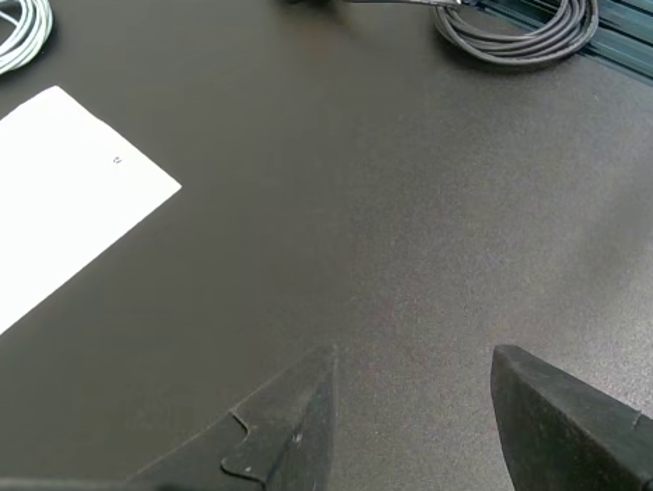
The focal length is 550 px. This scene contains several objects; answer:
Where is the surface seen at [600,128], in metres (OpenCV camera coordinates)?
(0.247, -0.106, 0.481)

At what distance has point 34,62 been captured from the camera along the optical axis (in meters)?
0.629

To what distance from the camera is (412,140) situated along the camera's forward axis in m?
0.499

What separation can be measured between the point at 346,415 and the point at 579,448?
0.316m

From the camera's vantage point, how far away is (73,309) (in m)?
0.445

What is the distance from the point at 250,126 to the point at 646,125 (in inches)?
14.36

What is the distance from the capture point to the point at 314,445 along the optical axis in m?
0.078

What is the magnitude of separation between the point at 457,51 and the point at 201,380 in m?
0.404

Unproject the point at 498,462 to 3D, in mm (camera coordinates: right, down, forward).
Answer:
(111, 140, 340)

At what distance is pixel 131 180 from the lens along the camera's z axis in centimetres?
51.4

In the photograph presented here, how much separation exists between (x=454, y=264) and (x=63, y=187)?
360 mm

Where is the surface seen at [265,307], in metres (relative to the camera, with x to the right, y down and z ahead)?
(-0.046, 0.048, 0.424)

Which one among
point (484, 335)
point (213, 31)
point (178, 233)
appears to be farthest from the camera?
point (213, 31)

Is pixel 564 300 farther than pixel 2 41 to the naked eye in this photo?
No

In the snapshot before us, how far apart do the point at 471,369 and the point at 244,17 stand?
467mm

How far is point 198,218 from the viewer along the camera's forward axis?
0.481 metres

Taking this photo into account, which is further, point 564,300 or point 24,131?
point 24,131

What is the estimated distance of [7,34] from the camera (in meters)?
0.658

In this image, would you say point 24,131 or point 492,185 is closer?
point 492,185

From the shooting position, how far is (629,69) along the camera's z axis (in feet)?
1.717

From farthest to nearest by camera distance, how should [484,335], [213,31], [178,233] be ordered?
[213,31] > [178,233] > [484,335]

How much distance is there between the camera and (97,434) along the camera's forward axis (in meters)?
0.386

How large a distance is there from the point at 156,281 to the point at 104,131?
19.2cm
